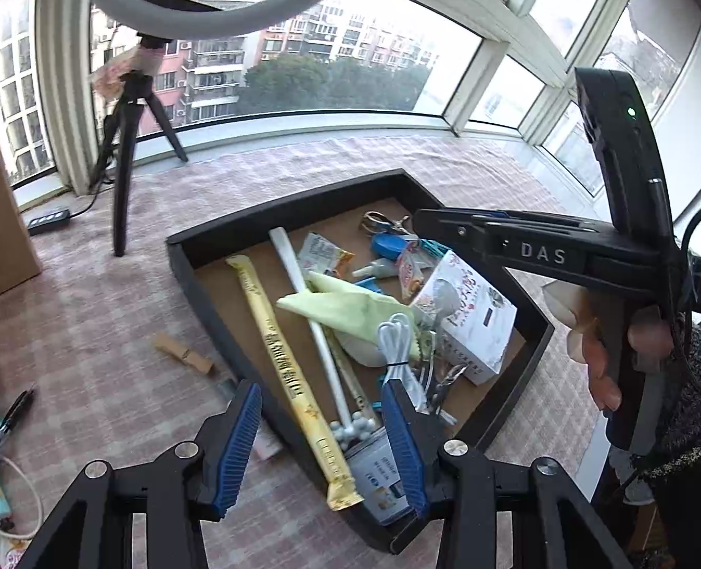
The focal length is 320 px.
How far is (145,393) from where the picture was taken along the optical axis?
0.213 m

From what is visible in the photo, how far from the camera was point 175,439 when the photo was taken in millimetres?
202

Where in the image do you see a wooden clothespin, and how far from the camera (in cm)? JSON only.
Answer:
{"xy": [182, 349], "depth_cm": 23.7}

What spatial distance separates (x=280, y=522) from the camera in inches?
7.56

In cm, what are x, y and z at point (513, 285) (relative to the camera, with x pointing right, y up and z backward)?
(22.2, 0.2, -39.4)

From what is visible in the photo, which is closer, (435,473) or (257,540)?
(435,473)

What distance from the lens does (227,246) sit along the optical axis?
309 millimetres

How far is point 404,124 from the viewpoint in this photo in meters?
0.683

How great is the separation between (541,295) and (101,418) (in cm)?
62.6

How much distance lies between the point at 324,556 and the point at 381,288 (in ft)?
0.917

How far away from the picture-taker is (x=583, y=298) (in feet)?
0.471

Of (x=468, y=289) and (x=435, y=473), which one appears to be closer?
(x=435, y=473)

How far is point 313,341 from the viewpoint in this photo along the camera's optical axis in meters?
0.295

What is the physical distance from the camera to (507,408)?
26.9 cm

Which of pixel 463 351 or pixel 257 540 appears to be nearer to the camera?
pixel 257 540

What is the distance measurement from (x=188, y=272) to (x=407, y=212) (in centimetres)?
33.3

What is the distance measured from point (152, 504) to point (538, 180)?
3.803 ft

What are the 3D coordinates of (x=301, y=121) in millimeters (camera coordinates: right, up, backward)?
(-82, 297, -521)
